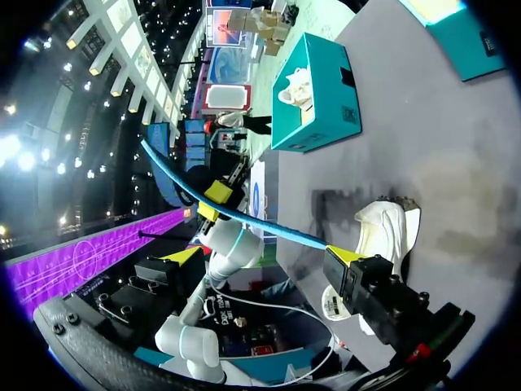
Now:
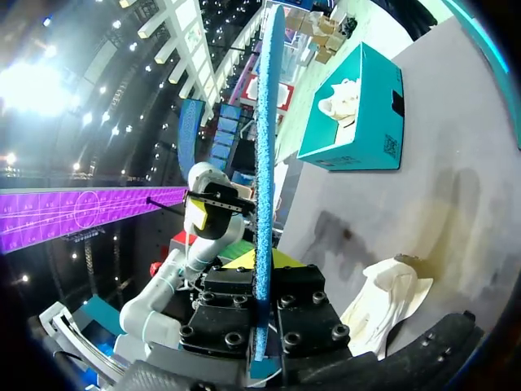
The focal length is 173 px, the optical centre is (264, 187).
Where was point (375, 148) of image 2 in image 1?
[335, 120]
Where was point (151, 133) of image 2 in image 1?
[125, 168]
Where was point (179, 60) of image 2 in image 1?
[134, 88]
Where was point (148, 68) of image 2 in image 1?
[106, 104]
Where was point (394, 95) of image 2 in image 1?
[342, 71]
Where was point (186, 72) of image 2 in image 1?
[143, 98]
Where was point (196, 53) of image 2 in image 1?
[149, 76]
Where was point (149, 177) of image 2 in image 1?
[135, 212]
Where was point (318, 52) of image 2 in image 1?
[267, 46]
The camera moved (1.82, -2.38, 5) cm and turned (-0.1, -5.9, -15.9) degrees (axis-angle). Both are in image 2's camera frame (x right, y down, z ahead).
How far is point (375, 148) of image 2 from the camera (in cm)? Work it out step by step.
In image 1: (335, 120)
Lens distortion: too large to triangulate
Depth by eye ≈ 27.5 cm
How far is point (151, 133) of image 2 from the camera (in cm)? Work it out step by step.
In image 1: (125, 168)
Lens distortion: too large to triangulate
Depth by eye ≈ 571.8 cm
